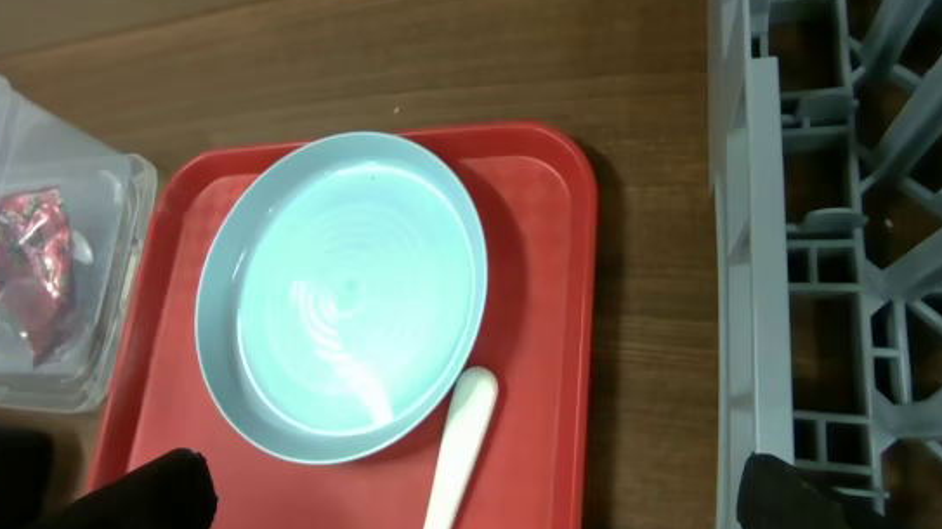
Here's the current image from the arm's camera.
Going from the bottom of the image toward the top, which do you get to later: the white spoon at (474, 389) or the red wrapper at (28, 262)?
the red wrapper

Moving from the red wrapper at (28, 262) to the white spoon at (474, 389), does the horizontal pixel coordinate increase?
yes

If the picture loses rows of pixels from its bottom, does the red wrapper at (28, 262) outlast the white spoon at (474, 389)?
yes

If this image were projected onto a thin screen and watched from in front of the screen, would the white spoon at (474, 389) appear to the right or left of the red wrapper at (28, 262)?
right

